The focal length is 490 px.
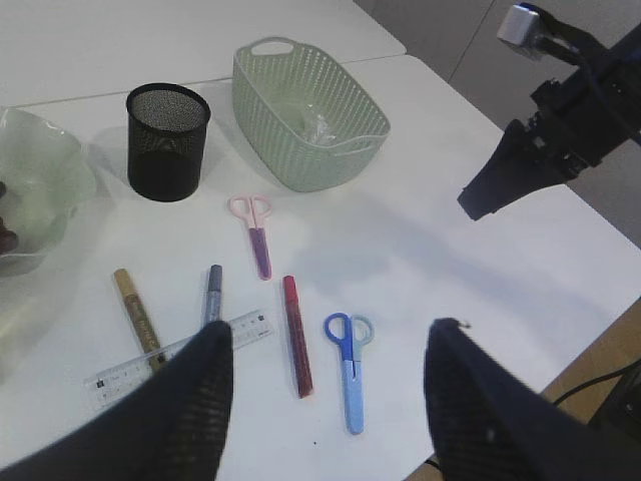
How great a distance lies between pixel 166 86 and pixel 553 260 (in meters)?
0.552

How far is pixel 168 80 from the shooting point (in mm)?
693

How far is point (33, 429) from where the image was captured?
14.77 inches

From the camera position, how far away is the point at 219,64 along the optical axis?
2.479ft

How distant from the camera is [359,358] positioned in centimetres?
49.3

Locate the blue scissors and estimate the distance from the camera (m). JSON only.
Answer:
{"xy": [350, 376], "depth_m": 0.476}

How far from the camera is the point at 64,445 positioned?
0.070m

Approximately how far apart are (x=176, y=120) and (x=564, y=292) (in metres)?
0.534

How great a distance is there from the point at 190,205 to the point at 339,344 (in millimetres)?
228

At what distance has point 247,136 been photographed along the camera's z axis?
2.157ft

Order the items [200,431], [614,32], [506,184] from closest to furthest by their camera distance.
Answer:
[200,431]
[506,184]
[614,32]

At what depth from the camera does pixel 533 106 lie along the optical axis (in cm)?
136.1

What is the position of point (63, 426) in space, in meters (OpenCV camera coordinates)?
(-0.199, 0.155, 0.383)

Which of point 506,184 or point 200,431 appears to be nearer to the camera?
point 200,431

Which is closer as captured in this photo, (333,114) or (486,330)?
(486,330)

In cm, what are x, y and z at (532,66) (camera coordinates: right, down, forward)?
(56.2, -42.1, 132.5)

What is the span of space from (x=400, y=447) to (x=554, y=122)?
30.8cm

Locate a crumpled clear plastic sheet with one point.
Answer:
(315,124)

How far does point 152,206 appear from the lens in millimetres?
545
